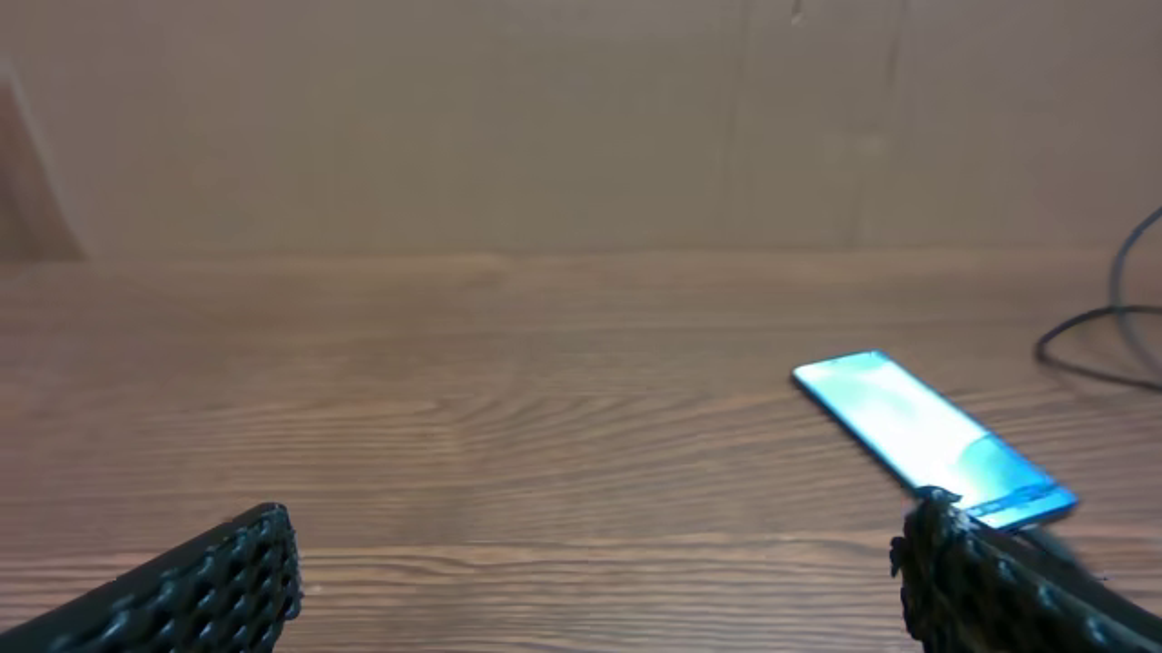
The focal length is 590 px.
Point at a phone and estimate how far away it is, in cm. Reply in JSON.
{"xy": [934, 445], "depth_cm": 34.7}
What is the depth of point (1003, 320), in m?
0.489
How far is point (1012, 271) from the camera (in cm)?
56.9
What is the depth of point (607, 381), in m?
0.419
